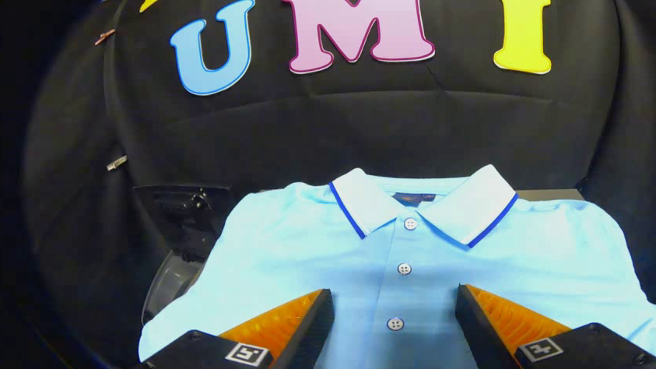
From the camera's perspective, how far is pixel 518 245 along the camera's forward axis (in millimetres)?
136

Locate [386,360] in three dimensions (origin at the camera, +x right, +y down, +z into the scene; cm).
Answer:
(2.3, 10.9, 10.4)

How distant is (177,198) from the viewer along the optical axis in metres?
0.42

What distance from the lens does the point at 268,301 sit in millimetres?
158

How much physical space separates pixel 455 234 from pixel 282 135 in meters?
0.60

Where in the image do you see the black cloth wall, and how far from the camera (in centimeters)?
(397, 124), 59.1 centimeters

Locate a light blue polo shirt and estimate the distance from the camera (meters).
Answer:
(405, 265), 0.157 meters

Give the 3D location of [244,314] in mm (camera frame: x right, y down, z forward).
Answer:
(-65, 100, 150)

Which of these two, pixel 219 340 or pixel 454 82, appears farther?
pixel 454 82

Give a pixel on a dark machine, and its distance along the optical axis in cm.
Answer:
(183, 241), 51.7 cm

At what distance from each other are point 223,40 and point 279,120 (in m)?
0.33

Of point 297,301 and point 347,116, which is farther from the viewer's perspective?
point 347,116

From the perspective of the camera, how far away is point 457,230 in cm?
16.0

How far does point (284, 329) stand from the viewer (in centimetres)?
10.0

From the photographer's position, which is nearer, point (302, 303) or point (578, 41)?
point (302, 303)

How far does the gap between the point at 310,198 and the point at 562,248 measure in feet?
0.74

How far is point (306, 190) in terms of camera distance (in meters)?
0.26

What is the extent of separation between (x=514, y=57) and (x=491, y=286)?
0.58 meters

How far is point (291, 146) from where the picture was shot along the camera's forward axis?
2.301 ft

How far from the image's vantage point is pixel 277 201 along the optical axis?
25.5 cm
